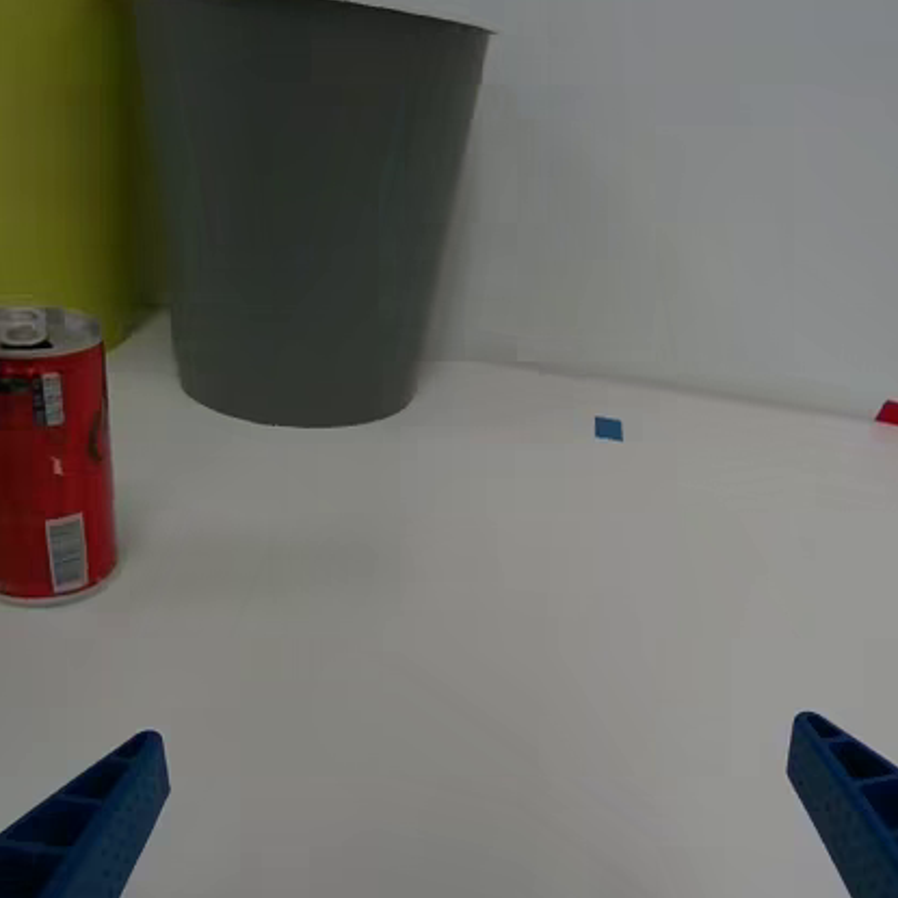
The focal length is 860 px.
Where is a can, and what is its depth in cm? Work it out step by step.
Pixel: (40, 492)
Edge pixels: (28, 308), (46, 601)
Size in the image = sqrt((46 - 28)^2 + (601 - 308)^2) = 294 px
Actual size ≈ 11.0 cm
Distance from the camera = focal length * actual size / size in the image = 860 * 11.0 / 294 = 32.2 cm
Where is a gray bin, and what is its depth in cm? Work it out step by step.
Pixel: (308, 189)
Edge pixels: (160, 187), (443, 236)
Size in the image = sqrt((443 - 160)^2 + (236 - 187)^2) = 287 px
Actual size ≈ 16.0 cm
Distance from the camera = focal length * actual size / size in the image = 860 * 16.0 / 287 = 47.9 cm
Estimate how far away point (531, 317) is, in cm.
66.2
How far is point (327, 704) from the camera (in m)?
0.303
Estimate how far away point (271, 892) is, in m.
0.233
